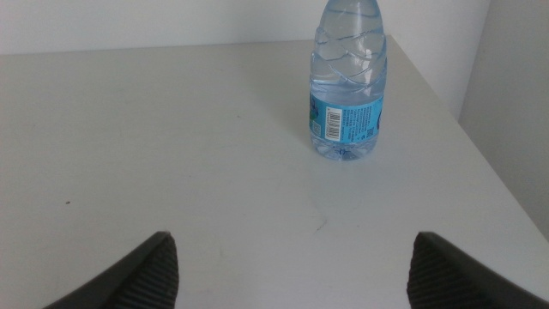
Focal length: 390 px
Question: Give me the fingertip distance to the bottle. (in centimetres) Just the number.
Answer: 22.5

